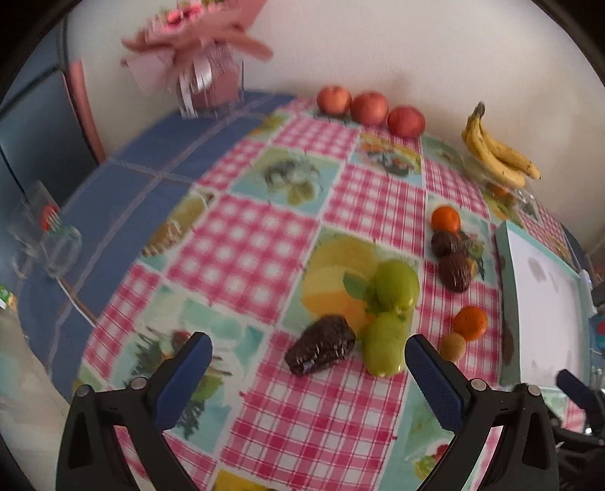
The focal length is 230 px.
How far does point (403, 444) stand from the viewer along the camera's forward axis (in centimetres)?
14.0

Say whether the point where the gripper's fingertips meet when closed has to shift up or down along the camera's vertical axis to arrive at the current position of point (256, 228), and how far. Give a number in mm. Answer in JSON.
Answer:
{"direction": "up", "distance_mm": 74}

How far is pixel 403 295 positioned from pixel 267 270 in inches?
4.88

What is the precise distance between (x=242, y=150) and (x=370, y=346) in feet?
1.049

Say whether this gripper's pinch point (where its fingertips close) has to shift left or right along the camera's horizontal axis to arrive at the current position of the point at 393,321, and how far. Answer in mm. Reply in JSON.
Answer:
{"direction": "right", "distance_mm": 68}

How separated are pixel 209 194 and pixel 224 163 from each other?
0.068 metres

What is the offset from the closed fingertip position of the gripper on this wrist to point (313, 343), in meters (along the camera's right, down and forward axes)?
(0.005, 0.022, 0.030)

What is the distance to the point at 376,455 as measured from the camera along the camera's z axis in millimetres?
135

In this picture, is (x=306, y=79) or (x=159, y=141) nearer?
(x=159, y=141)

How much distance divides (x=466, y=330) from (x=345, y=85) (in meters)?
0.539

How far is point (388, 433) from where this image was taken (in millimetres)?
146

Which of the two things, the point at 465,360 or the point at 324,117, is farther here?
the point at 324,117

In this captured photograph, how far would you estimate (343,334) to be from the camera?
0.531ft

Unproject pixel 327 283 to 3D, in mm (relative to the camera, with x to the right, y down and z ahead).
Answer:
(19, 17, 215)

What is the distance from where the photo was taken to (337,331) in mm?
162

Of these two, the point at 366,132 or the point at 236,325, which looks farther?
the point at 366,132

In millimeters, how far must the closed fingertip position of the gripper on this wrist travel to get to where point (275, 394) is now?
76

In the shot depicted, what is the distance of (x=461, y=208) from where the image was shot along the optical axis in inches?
11.39

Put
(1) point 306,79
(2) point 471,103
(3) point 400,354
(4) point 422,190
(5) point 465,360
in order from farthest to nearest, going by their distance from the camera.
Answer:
(1) point 306,79 > (2) point 471,103 > (4) point 422,190 > (5) point 465,360 > (3) point 400,354

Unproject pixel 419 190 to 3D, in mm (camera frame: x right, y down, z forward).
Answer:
(164, -109, 297)

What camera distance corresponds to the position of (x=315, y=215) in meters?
0.256

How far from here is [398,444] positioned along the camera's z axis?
14.0 centimetres

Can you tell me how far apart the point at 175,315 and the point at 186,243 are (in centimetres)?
8.0

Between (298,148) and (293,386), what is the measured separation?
1.036ft

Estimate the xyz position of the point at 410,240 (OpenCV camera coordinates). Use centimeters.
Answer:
(12.2, -3.0, 25.2)

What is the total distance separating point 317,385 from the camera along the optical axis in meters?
0.167

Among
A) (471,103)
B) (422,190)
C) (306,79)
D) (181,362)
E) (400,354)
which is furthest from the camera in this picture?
(306,79)
